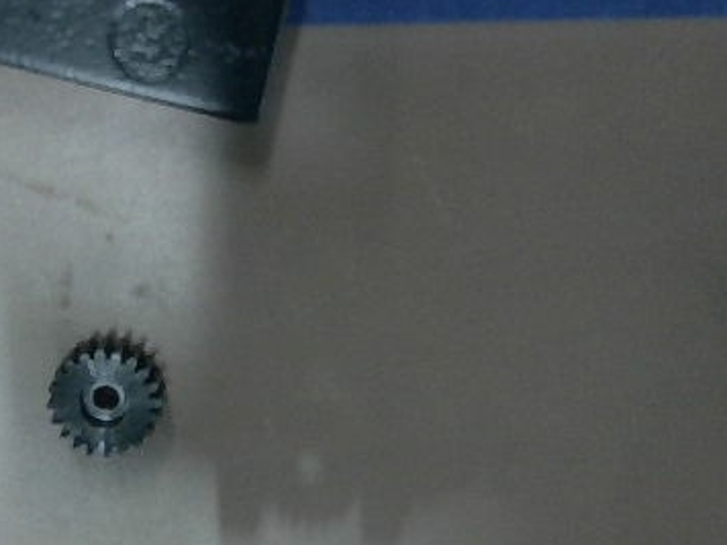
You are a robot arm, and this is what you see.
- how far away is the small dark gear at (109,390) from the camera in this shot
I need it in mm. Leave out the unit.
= 181
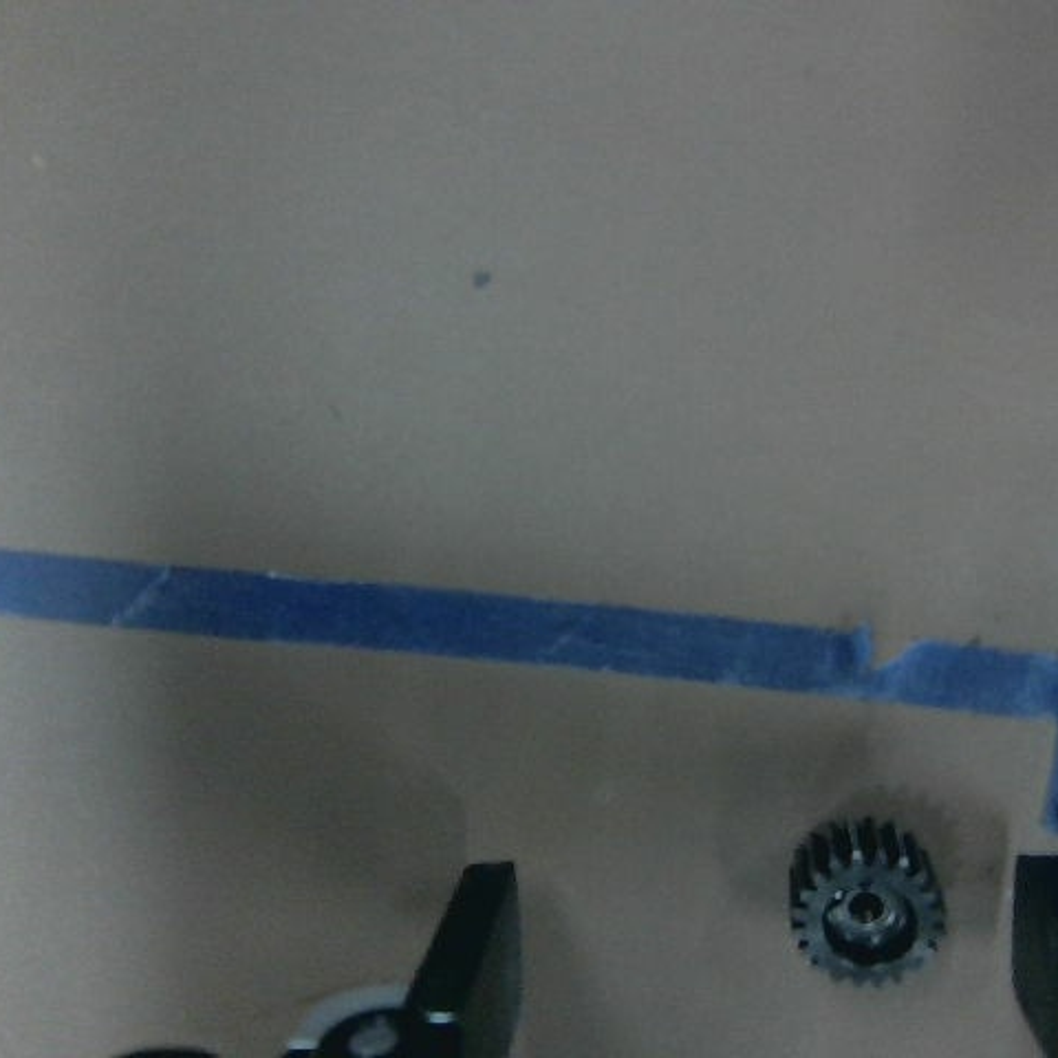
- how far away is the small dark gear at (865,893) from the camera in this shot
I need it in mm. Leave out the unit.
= 147
